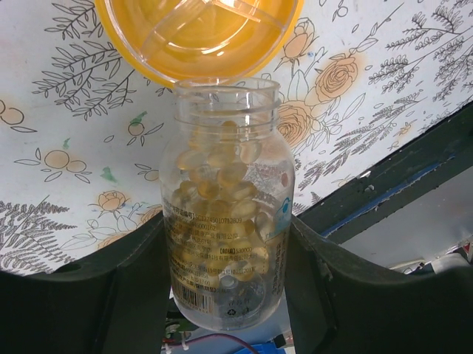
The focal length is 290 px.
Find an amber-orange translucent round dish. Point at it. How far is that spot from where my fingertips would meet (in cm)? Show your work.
Where the fingertips would meet: at (228, 214), depth: about 14.9 cm
Amber-orange translucent round dish: at (174, 40), depth: about 11.4 cm
Ahead = object depth - fingertip depth = 11.4 - 14.9 = -3.5 cm
Right of the fingertips: about -2.1 cm
Down from the fingertips: about -7.3 cm
Distance = sqrt(ahead^2 + right^2 + down^2) = sqrt((-3.5)^2 + (-2.1)^2 + (-7.3)^2) = 8.4 cm
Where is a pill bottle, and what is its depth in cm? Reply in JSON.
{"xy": [227, 166], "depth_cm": 9.4}
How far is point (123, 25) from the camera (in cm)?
9.7
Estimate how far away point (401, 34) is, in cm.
15.5
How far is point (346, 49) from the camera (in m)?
0.15
